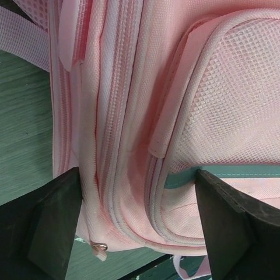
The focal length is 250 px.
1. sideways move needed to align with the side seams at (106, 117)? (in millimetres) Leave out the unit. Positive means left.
14
